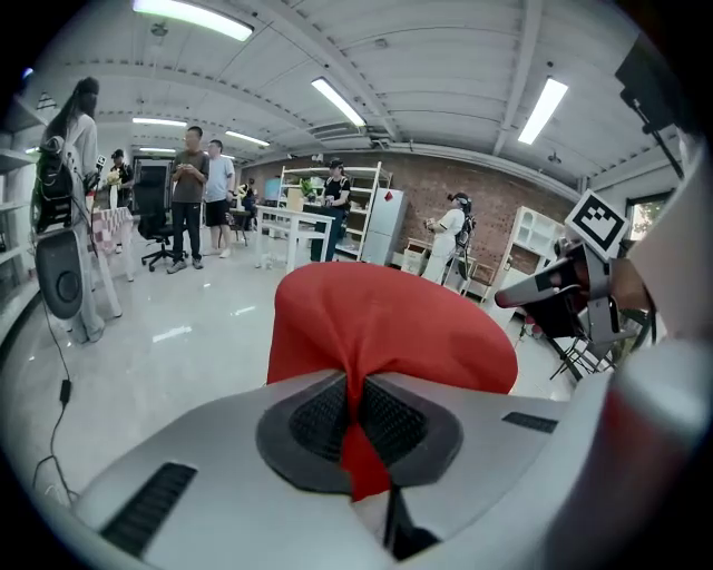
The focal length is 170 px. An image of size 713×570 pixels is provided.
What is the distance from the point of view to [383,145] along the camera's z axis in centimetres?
280.1

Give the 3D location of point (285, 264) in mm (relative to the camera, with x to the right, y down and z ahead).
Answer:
(-955, -370, 2339)

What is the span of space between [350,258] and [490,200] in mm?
2969

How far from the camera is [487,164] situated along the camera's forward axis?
2.055 metres

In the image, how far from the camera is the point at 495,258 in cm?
254.8

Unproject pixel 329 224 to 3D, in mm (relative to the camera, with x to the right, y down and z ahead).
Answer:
(-253, -752, 1840)

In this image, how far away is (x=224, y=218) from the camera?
1.964 meters

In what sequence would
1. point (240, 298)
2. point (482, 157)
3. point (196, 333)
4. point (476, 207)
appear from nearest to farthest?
point (196, 333) → point (240, 298) → point (482, 157) → point (476, 207)

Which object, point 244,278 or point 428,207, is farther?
point 428,207

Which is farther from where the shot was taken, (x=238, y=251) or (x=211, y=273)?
(x=238, y=251)

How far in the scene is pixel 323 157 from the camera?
380.5 cm

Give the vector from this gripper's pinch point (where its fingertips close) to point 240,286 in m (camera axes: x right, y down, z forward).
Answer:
(-1.104, -0.083, 1.370)

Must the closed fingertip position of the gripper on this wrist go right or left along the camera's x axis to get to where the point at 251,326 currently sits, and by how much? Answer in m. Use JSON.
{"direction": "left", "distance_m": 0.704}

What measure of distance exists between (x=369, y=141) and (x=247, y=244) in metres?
3.254

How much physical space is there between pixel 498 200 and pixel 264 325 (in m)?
3.986

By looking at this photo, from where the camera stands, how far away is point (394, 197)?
8.973ft

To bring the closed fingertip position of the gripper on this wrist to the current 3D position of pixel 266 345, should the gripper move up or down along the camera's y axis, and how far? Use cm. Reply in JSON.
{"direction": "down", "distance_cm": 29.4}

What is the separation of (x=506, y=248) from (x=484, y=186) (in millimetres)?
1231

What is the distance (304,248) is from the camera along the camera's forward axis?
337.9cm

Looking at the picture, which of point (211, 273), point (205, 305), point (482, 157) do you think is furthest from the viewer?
point (482, 157)

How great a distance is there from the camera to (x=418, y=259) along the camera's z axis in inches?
108.63

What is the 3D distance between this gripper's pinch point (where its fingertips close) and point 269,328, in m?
1.154

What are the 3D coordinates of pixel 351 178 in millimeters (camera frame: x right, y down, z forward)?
(6, -2635, 3543)

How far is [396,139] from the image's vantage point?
2646mm

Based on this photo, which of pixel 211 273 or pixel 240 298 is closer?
pixel 240 298

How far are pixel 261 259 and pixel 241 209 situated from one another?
142.9 cm

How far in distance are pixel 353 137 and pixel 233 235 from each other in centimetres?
340.4
